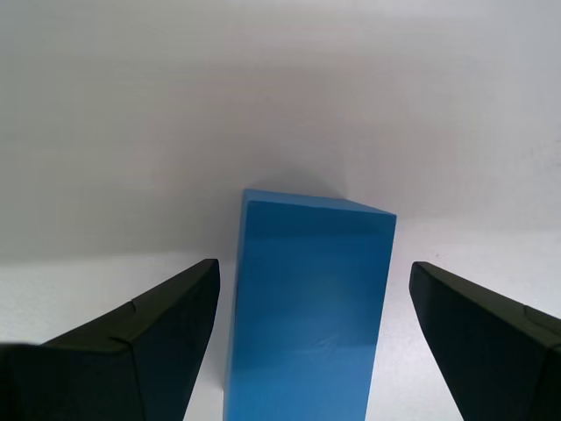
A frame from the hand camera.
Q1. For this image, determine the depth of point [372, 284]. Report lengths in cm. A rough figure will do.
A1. 10 cm

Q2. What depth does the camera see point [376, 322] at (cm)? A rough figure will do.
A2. 10 cm

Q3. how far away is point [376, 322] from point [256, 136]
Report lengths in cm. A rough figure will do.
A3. 7 cm

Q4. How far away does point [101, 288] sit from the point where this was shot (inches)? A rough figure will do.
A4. 5 in

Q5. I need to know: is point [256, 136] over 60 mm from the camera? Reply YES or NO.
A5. YES

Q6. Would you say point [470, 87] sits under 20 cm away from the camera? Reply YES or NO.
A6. YES

